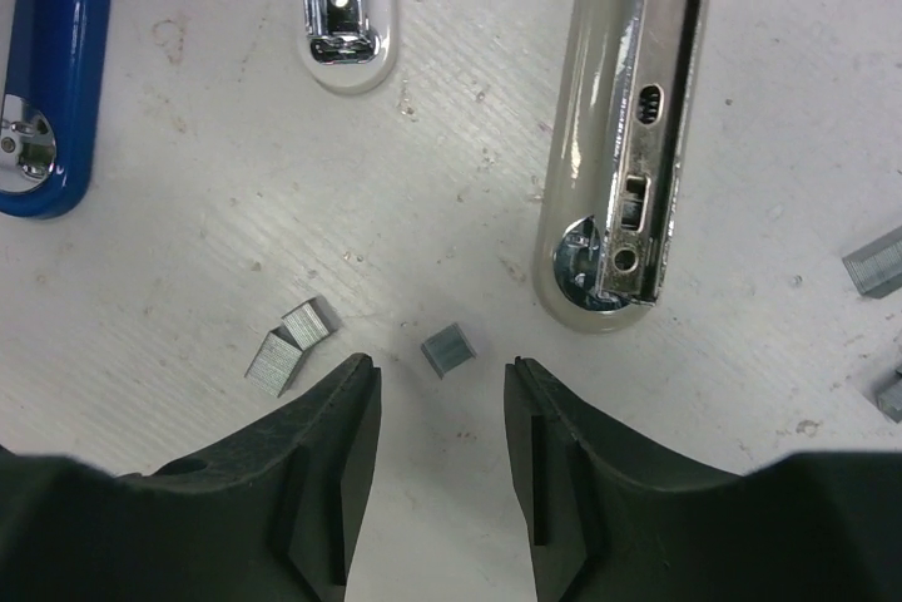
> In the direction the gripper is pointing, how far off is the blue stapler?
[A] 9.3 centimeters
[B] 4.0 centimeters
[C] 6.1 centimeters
C
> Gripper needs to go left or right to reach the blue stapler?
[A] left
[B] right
A
